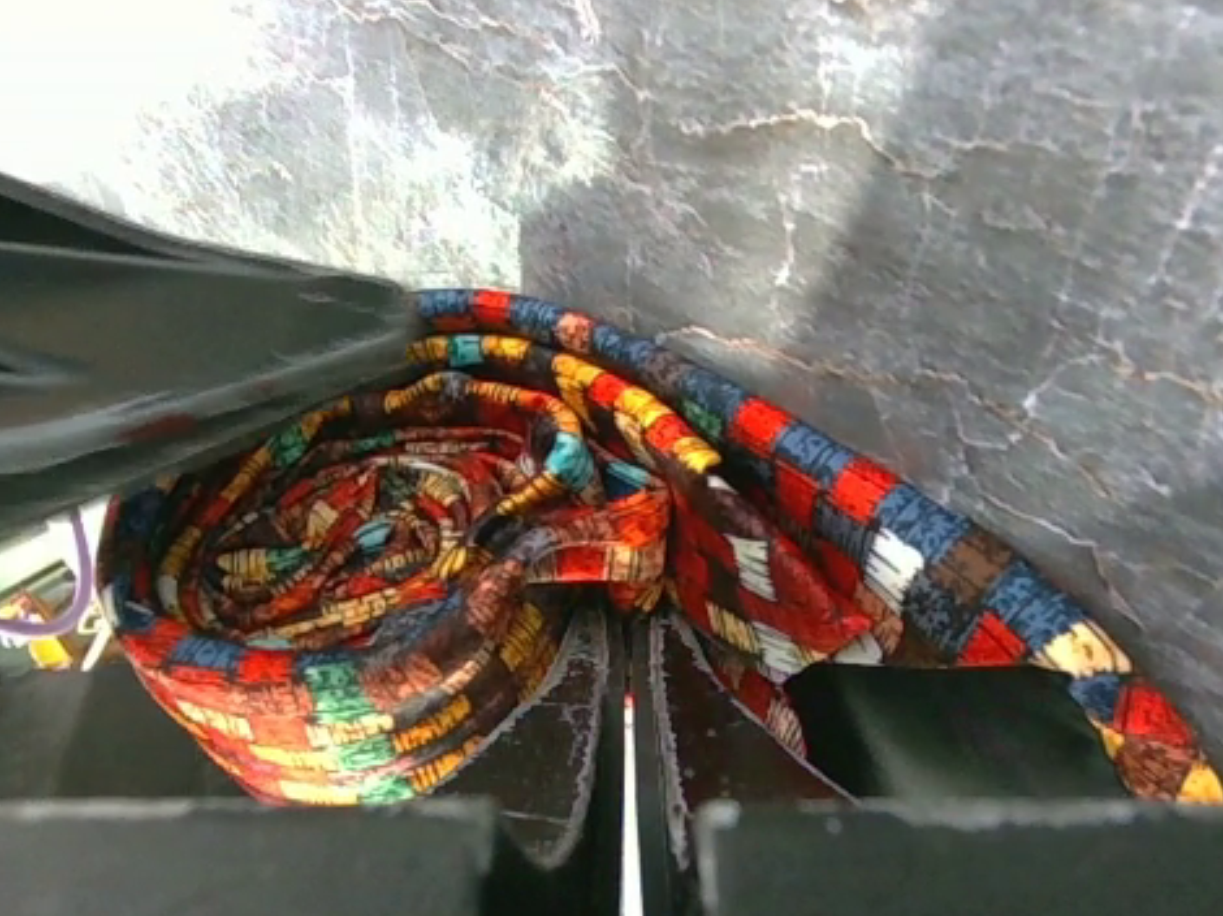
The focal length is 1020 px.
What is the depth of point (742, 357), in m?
0.11
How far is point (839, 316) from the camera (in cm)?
10.0
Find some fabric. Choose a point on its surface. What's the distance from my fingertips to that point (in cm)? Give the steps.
Where the fingertips would meet: pixel (637, 618), depth ≈ 14.9 cm
Fabric: pixel (347, 597), depth ≈ 12.1 cm
Forward = object depth - fingertip depth = 12.1 - 14.9 = -2.8 cm
Right of the fingertips ≈ -3.4 cm
Down from the fingertips ≈ -0.6 cm
Distance = sqrt(forward^2 + right^2 + down^2) = sqrt((-2.8)^2 + (-3.4)^2 + (-0.6)^2) = 4.4 cm
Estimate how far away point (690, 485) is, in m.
0.12
